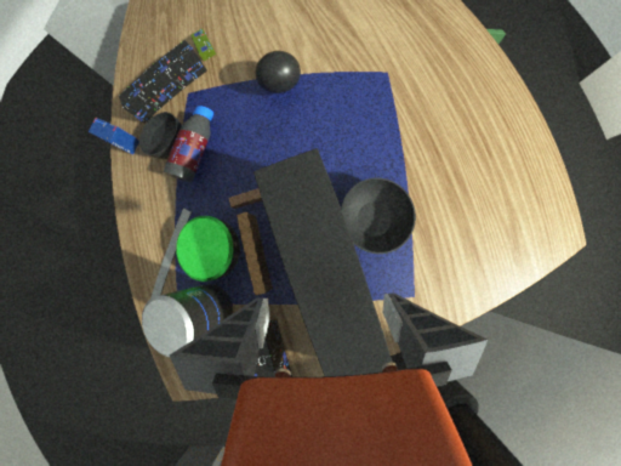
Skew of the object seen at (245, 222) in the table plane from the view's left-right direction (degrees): 76 deg
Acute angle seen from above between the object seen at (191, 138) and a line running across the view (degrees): 73 deg
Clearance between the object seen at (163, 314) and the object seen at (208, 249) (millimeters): 6 millimetres
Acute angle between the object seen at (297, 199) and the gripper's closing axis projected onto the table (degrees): 72 deg
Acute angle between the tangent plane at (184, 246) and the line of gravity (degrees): 90 deg
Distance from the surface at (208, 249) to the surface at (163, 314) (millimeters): 110 millimetres
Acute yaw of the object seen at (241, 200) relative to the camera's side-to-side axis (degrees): 15 deg
